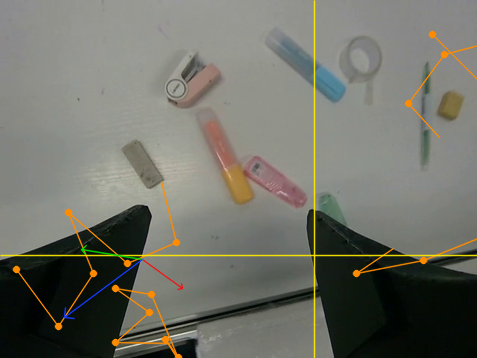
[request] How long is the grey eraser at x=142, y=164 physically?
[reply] 5.5 cm
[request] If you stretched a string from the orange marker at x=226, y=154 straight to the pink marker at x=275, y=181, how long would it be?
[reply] 6.6 cm
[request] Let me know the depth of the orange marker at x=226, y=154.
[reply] 33.5 cm
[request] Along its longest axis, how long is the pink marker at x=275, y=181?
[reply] 8.7 cm
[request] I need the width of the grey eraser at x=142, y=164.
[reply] 2.2 cm
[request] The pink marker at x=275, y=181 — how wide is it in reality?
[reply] 2.7 cm
